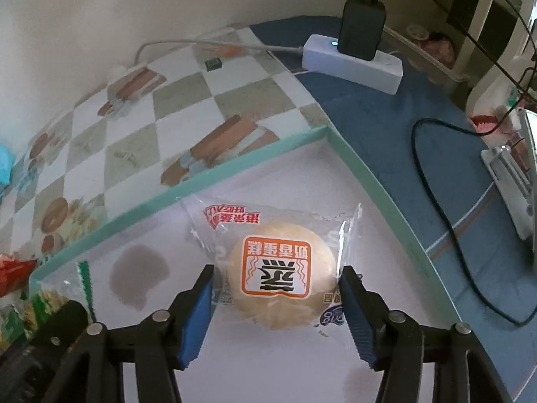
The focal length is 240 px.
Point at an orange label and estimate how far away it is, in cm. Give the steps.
Location: (276, 266)
Endpoints: (242, 264), (310, 269)
Span in the image = sqrt((310 - 242)^2 + (269 - 264)^2) = 68 px
Real span: about 3.0 cm
Depth = focal length * real span / span in the image = 240 * 3.0 / 68 = 10.6 cm
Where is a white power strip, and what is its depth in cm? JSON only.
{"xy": [382, 73], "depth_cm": 21.2}
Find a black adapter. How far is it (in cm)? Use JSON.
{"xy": [363, 23], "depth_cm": 17.3}
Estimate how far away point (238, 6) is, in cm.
27.4
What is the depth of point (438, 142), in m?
0.199
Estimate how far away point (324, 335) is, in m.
0.133
